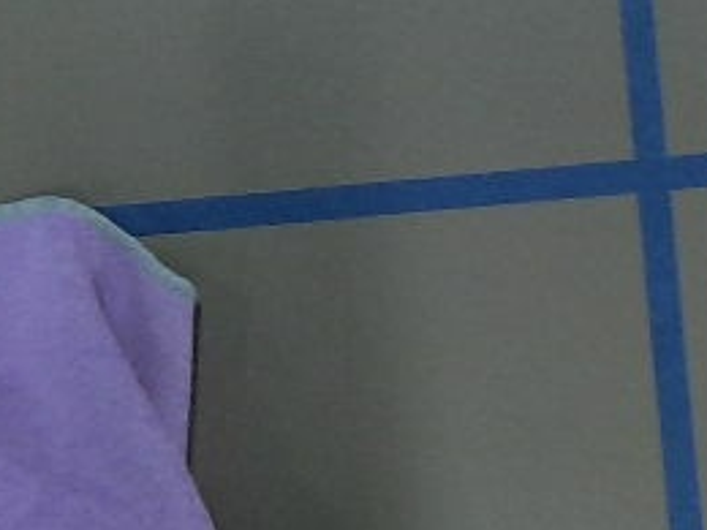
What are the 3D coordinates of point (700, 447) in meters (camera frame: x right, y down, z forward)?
(0.103, 0.054, 0.366)

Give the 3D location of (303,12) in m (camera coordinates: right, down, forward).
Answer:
(-0.015, -0.078, 0.388)

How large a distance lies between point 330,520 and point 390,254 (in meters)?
0.082

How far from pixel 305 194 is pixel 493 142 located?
59 millimetres

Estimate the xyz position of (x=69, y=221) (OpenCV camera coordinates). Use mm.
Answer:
(-85, -13, 389)

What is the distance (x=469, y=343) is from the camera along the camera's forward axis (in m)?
0.377

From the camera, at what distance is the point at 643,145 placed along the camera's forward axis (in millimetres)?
371

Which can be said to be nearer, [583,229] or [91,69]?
[583,229]

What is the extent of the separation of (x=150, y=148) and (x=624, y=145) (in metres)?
0.145

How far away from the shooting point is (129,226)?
15.56 inches

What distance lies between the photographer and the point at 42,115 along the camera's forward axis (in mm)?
399

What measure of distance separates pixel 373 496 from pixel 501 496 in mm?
38

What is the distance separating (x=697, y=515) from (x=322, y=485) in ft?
0.369

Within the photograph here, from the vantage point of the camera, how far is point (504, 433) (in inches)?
14.77

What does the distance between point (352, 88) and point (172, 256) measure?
75mm

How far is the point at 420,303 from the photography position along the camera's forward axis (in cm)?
38.0

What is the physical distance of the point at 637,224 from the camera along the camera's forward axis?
37.1 cm

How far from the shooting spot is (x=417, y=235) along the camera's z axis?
38.1cm

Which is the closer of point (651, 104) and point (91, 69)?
point (651, 104)

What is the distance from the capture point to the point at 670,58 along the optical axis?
0.371 meters
